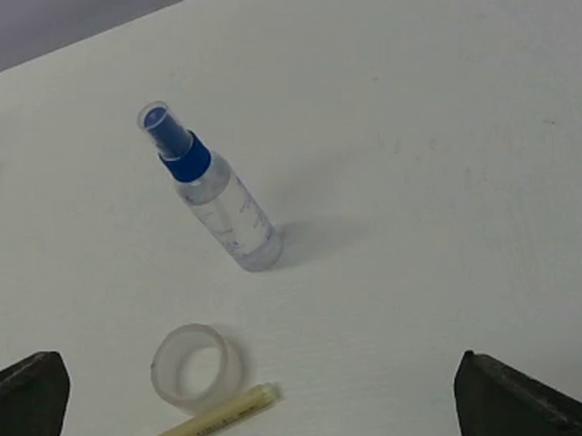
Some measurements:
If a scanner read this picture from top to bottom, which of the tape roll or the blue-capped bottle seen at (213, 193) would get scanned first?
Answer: The blue-capped bottle.
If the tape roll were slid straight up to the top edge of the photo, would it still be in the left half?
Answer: Yes.
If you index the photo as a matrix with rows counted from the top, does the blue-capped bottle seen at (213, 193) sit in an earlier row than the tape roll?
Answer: Yes.
